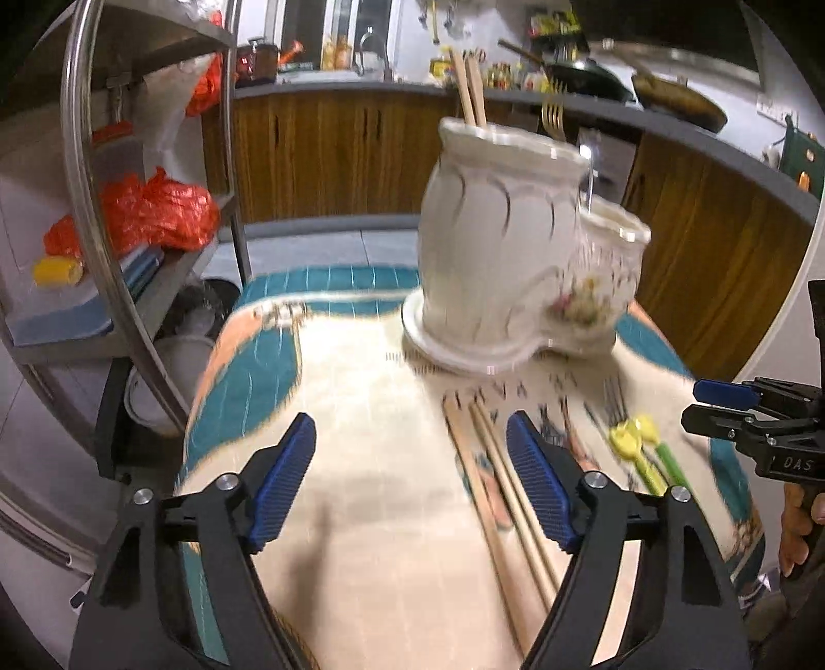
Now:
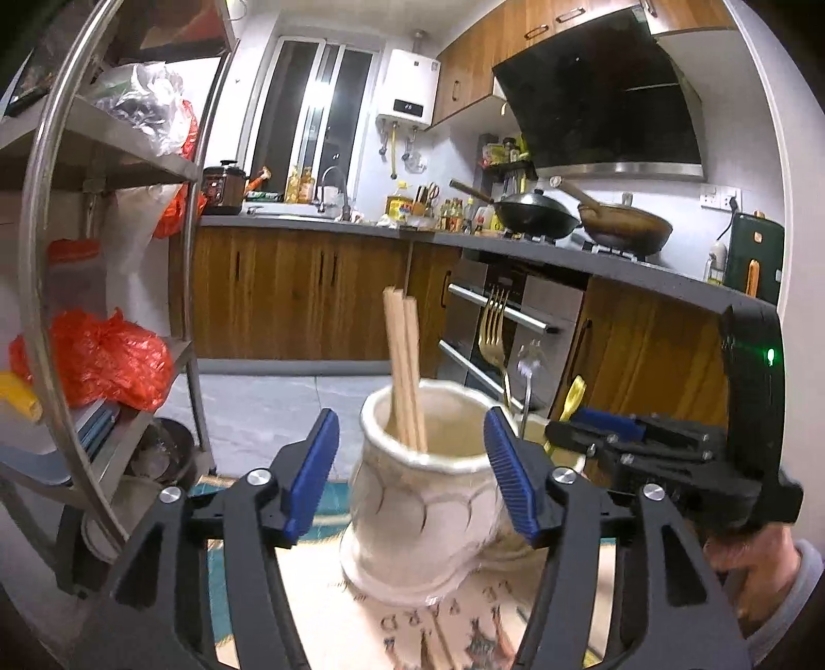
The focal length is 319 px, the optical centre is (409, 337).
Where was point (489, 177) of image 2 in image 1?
[538, 46]
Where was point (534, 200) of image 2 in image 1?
[586, 66]
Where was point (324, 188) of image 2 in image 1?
[362, 54]
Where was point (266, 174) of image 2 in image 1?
[298, 47]
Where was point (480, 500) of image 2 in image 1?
[561, 207]
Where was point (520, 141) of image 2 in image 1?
[570, 16]
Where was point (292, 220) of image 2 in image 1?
[332, 83]
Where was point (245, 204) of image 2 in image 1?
[279, 76]
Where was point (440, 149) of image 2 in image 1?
[485, 18]
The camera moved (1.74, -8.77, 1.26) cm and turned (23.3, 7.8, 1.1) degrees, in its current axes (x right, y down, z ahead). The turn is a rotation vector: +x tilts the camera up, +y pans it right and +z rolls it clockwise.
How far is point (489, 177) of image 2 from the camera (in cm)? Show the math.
Match in image 1: (538, 46)
Lens distortion: too large to triangulate
Estimated depth ≈ 174.2 cm
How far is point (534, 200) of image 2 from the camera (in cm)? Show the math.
Match in image 1: (586, 66)
Lens distortion: too large to triangulate
Estimated depth ≈ 103.6 cm
